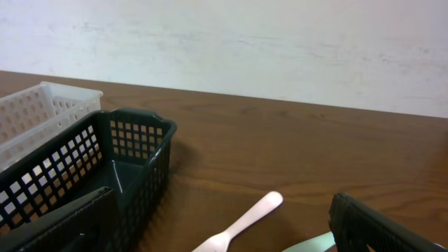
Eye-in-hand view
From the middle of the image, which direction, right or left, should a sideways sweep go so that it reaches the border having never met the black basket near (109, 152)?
Right

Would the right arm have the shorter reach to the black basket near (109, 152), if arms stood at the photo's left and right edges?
No

